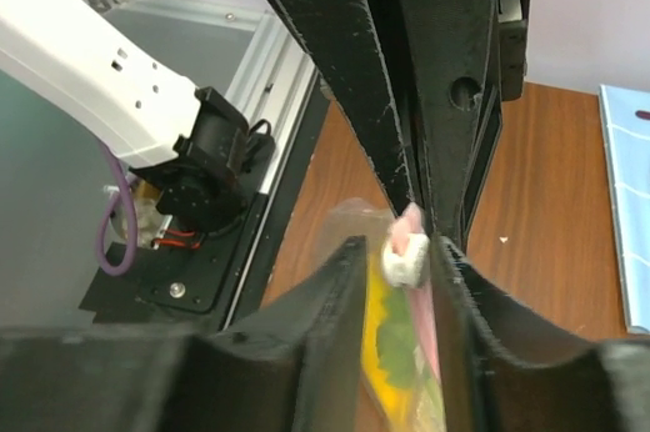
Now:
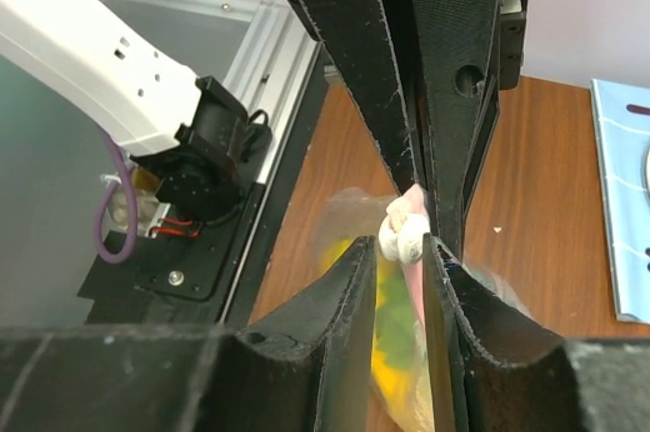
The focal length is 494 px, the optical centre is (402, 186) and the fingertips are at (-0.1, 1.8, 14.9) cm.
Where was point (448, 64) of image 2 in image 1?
[442, 76]
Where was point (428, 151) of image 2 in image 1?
[423, 168]
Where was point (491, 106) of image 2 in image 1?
[493, 118]
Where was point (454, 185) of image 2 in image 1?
[452, 203]
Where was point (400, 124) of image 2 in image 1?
[394, 139]
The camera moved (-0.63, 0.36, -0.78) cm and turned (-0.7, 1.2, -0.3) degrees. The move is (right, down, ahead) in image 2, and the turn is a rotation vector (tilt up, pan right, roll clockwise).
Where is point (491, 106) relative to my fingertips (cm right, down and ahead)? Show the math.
Same point in image 1: (493, 118)
Lens distortion: small
Without the rotation = (493, 118) rotated by (0.7, -1.2, 0.3) degrees = (483, 113)
Parallax in x = 483 − 491 = -8 px, too small to triangulate
Depth ≈ 19.3 cm
Right of the camera = (x − centre x) × depth ÷ focal length = (491 − 402) × 19.3 ÷ 494 = 3.5 cm
Down from the camera = (y − centre y) × depth ÷ focal length = (106 − 186) × 19.3 ÷ 494 = -3.1 cm
Offset = (right, down, depth) − fingertips = (3.5, -3.1, 19.3) − (-0.1, 1.8, 14.9) = (3.6, -4.9, 4.4) cm
Between the fingers? no
